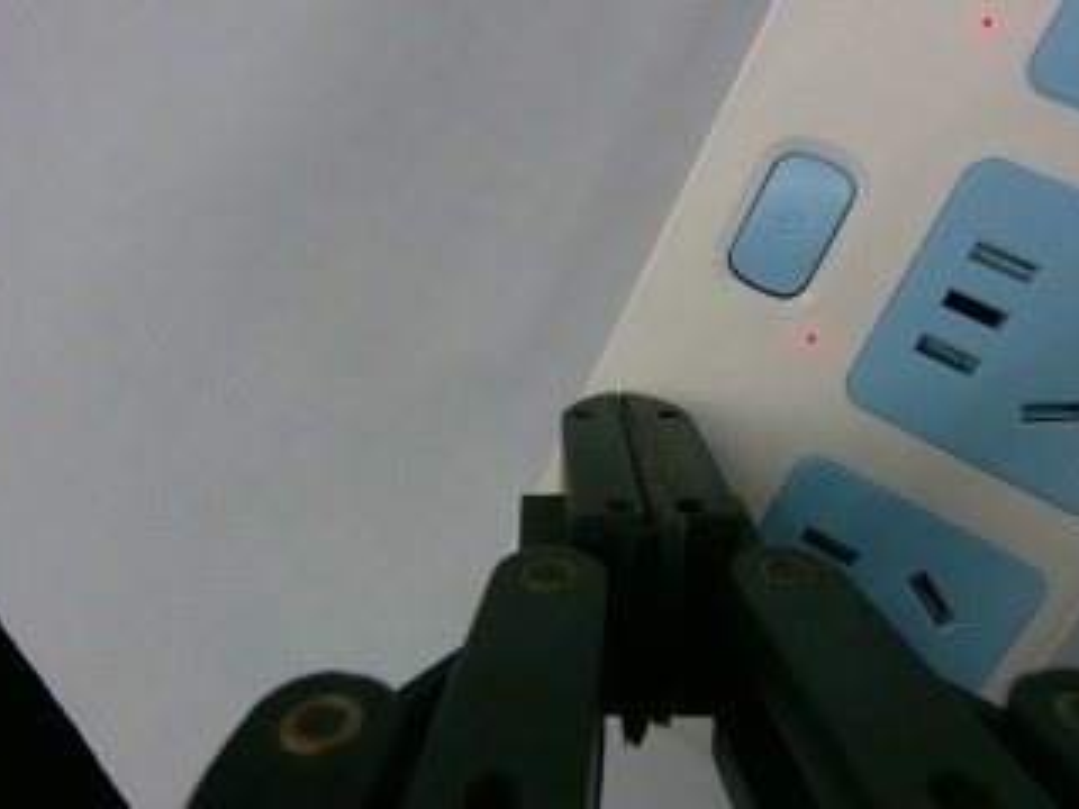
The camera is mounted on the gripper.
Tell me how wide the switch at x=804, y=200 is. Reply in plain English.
The physical width of the switch at x=804, y=200 comes out to 1.1cm.
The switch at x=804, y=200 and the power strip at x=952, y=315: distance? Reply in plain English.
The distance from the switch at x=804, y=200 to the power strip at x=952, y=315 is 2.4cm.
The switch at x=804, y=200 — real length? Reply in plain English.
The overall length of the switch at x=804, y=200 works out to 1.8cm.
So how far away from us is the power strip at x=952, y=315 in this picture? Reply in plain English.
The power strip at x=952, y=315 appears at a camera distance of 9.2cm.
